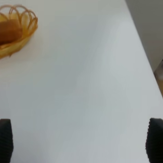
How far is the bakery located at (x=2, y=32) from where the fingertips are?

Approximately 33.9 centimeters.

